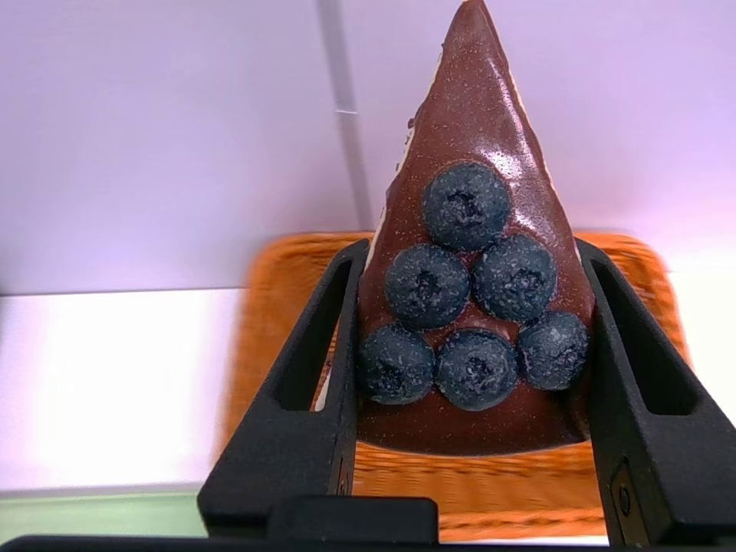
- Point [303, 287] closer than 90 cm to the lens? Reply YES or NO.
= YES
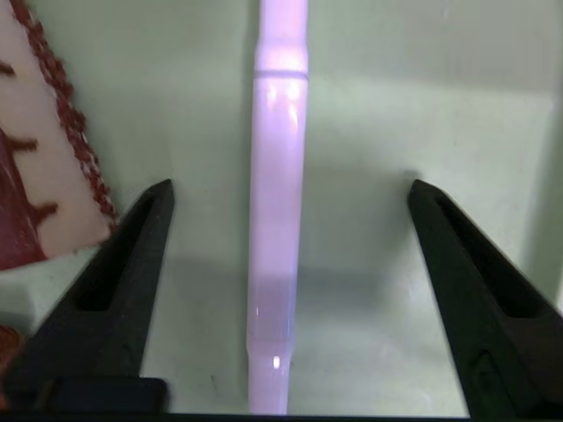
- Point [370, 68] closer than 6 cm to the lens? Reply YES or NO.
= NO
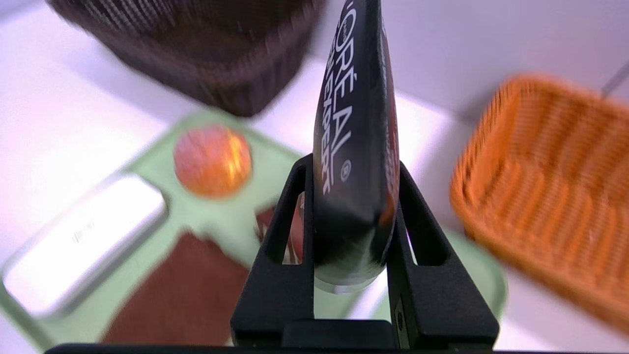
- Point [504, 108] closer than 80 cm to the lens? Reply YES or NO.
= YES
